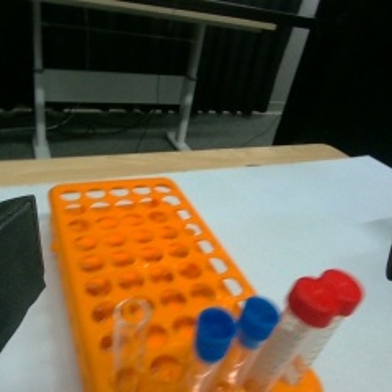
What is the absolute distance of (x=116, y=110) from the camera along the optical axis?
2.282m

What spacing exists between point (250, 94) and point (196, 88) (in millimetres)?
452

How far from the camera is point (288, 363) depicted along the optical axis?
176 mm

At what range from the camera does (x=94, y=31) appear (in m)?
1.787

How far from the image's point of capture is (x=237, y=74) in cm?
246.6

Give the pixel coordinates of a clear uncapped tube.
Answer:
[131, 326]

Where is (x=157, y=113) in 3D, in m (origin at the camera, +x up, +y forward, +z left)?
(0.560, 2.401, 0.263)

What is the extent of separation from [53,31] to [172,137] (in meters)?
0.812

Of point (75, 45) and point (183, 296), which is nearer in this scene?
point (183, 296)

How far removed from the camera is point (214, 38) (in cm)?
223.5

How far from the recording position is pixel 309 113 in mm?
1526

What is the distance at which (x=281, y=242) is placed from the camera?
0.399 m

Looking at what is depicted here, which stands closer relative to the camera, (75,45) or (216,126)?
(75,45)

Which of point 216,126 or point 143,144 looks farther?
point 216,126

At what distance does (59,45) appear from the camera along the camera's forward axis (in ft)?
5.690

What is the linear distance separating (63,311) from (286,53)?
105.07 inches

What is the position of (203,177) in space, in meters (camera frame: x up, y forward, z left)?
(0.026, 0.491, -0.010)

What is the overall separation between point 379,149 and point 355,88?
24.4 centimetres
